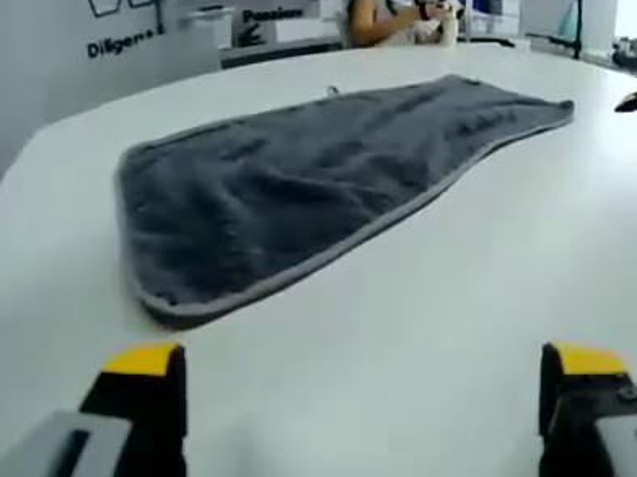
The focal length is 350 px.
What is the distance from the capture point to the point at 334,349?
0.600 ft

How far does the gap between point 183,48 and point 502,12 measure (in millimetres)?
4957

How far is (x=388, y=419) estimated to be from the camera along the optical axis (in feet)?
0.480

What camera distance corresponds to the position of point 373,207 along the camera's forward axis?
0.273 m

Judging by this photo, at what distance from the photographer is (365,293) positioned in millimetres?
213

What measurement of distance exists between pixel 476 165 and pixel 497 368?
25.2 cm

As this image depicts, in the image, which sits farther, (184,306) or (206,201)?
(206,201)

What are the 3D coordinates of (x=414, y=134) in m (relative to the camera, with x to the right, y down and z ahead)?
(0.111, -0.121, 0.376)

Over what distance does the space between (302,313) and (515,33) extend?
6.304 meters

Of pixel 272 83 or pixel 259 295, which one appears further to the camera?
pixel 272 83

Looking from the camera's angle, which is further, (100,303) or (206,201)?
(206,201)

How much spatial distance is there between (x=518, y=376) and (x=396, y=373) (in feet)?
0.216

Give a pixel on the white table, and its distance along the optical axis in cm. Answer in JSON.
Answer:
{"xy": [404, 323], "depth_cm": 19.1}

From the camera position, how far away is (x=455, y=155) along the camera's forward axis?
33.7cm

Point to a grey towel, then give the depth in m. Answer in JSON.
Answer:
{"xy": [307, 168], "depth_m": 0.327}

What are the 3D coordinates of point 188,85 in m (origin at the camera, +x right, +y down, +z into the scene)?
(-0.364, -0.388, 0.807)

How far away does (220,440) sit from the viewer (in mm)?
143

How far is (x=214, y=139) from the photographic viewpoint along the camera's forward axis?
418mm

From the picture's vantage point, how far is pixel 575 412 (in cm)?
5.8
